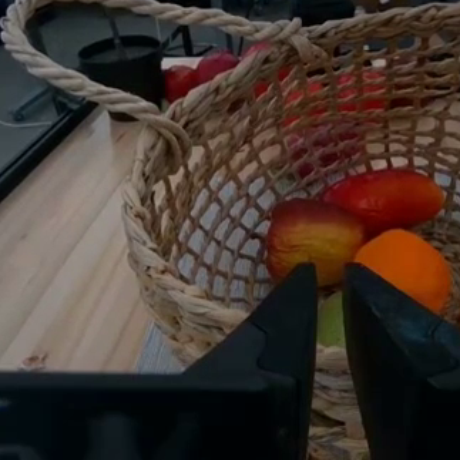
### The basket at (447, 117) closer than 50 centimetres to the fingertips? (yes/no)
Yes.

